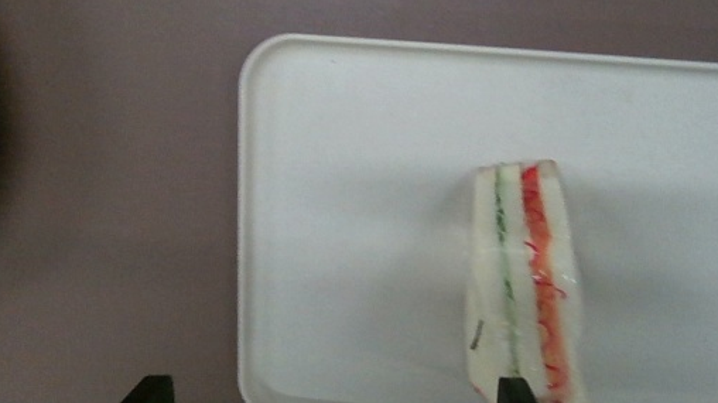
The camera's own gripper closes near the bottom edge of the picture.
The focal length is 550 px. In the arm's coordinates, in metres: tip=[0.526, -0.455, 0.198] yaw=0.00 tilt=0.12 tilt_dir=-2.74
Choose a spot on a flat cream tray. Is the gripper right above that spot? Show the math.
Flat cream tray: pixel (349, 217)
Spot straight below the gripper: (393, 226)
Error right in the picture ≈ -0.028 m
Error up in the picture ≈ 0.005 m
Picture right, in the arm's axes = (cos(yaw), sin(yaw)) = (cos(0.00), sin(0.00)) = (1.000, 0.000)
Picture up, in the arm's axes = (-sin(yaw), cos(yaw)) = (0.000, 1.000)
Move = error right * picture right + error up * picture up = -0.028 * (1.000, 0.000) + 0.005 * (0.000, 1.000) = (-0.028, 0.005) m
Goal = tip + move = (0.526, -0.455) + (-0.028, 0.005) = (0.498, -0.450) m
Length of the move = sqrt((-0.028)^2 + 0.005^2) = 0.028 m
Lined up (within 0.02 m)? 0.028 >= 0.02, so no
